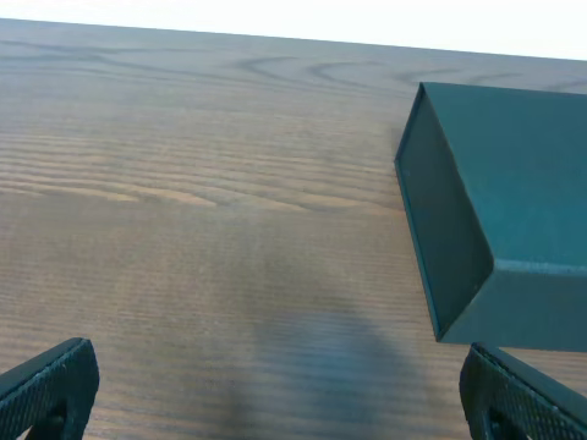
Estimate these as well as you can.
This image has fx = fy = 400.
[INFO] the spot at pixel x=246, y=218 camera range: 12.2 in
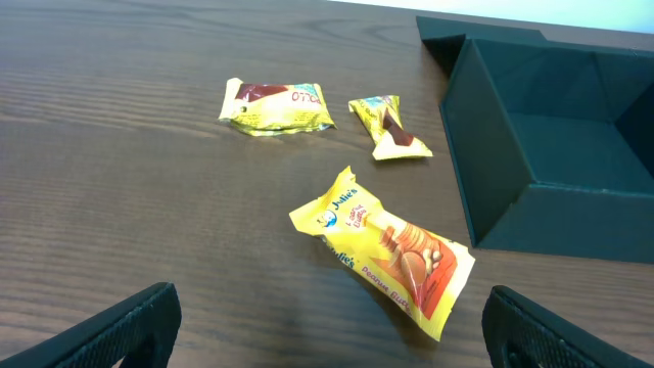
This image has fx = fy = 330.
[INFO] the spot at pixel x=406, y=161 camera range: 12.2 in
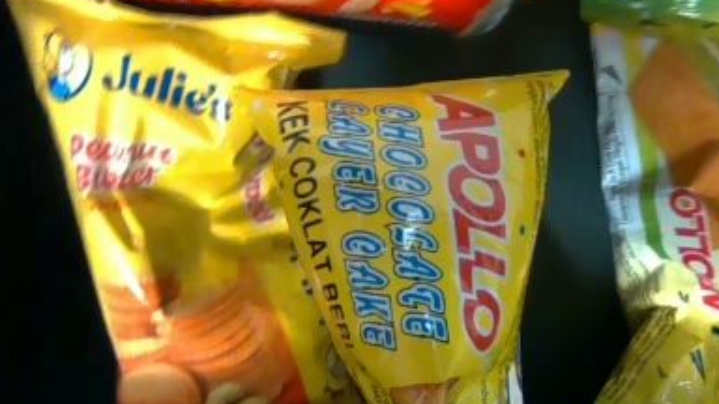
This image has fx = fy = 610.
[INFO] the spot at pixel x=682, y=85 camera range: 5.4 in
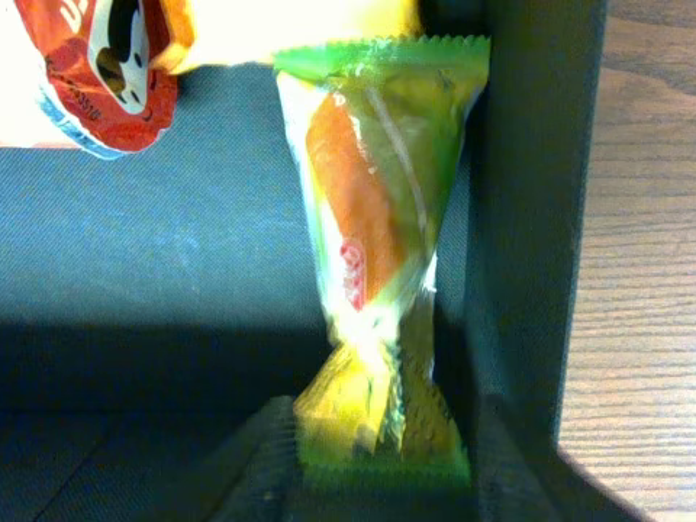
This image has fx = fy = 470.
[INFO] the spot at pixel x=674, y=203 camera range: 5.9 in
